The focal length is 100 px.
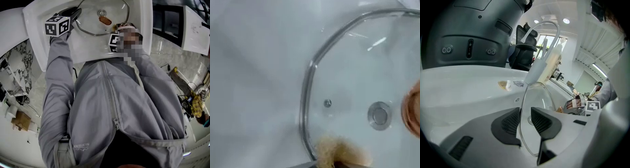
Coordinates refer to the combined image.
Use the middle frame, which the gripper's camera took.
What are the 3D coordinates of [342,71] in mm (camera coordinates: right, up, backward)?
(53, 25, -201)

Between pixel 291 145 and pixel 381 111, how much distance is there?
7.45 inches

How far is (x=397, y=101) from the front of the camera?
7.22 inches

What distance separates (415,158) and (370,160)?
0.094 meters

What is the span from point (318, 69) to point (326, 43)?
54mm

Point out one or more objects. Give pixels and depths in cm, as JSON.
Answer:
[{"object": "lid", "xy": [389, 61], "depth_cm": 21.0}]

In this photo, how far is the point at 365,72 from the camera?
0.672ft

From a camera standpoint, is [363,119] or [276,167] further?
[363,119]

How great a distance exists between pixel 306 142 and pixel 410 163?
214mm

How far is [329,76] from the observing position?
0.196 m

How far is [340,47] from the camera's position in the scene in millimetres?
203

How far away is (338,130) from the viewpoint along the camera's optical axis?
0.171 metres

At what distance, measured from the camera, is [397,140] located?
15.1 centimetres

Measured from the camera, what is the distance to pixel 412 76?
0.180 m

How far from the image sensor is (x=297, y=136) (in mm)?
162

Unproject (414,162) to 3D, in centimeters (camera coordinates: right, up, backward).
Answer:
(18.7, -14.0, -10.2)

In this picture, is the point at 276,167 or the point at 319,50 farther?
the point at 319,50
